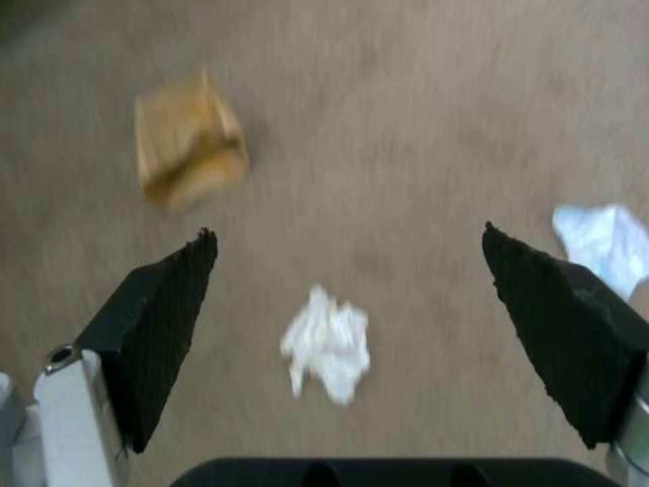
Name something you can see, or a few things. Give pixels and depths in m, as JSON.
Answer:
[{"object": "white tissue", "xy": [328, 348], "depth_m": 0.441}]

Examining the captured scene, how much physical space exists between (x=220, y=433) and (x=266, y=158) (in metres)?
0.328

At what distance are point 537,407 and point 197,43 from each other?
2.484 feet

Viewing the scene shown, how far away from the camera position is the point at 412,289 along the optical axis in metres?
0.474

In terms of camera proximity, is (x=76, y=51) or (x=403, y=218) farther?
(x=76, y=51)

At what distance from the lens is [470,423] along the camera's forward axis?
1.364ft

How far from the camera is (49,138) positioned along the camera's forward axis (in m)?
0.610

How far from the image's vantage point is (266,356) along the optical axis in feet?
1.481

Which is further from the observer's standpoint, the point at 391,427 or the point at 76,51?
the point at 76,51

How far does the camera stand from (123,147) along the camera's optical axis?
593mm

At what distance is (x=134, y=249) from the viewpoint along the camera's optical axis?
51.6cm

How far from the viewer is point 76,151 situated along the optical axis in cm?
59.7

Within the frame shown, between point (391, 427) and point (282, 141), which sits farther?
point (282, 141)

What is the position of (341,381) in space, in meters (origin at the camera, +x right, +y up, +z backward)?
(0.022, -0.138, -0.430)

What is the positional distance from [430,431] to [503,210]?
27.8 cm

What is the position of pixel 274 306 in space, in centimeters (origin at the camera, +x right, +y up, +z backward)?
(-7.3, -7.1, -47.4)

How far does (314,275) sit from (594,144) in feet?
1.616

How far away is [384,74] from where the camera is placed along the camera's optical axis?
616mm
